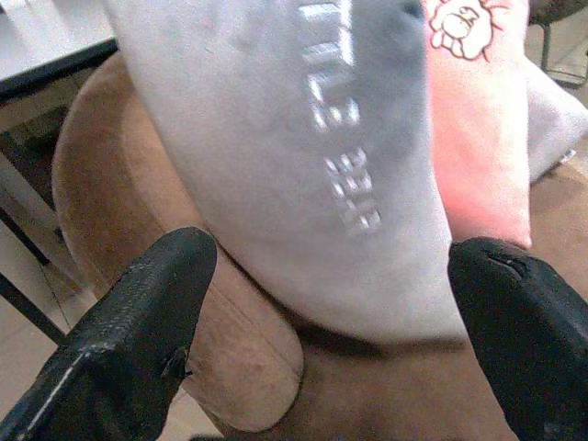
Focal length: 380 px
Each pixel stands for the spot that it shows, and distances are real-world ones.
The distance from the spot at pixel (504, 251) to the spot at pixel (391, 381) is 16.9 inches.
The distance from the spot at pixel (243, 317) to the spot at pixel (352, 133) is 9.6 inches.
The distance from the spot at pixel (477, 107) to the spot at pixel (292, 423) is 17.7 inches.
In this image, the depth of the spot at pixel (391, 381) is roughly 18.2 inches.
